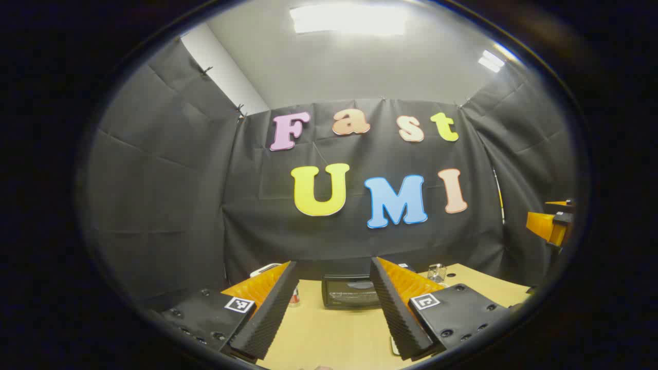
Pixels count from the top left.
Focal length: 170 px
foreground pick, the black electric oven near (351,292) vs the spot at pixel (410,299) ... The spot at pixel (410,299)
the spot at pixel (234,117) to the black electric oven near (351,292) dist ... 168.2 cm
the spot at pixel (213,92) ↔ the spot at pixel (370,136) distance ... 139.7 cm
